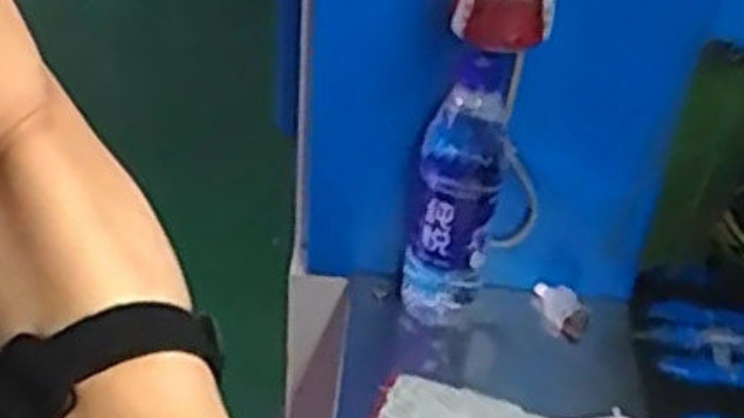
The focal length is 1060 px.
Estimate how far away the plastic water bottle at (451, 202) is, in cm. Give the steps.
Opposite edges: (487, 52), (423, 321)
Physical span ≈ 21.2 cm
Apparent span = √((487 - 423)² + (321 - 52)²) = 277 px
Depth = focal length · physical span / apparent span = 1060 · 21.2 / 277 = 81.1 cm
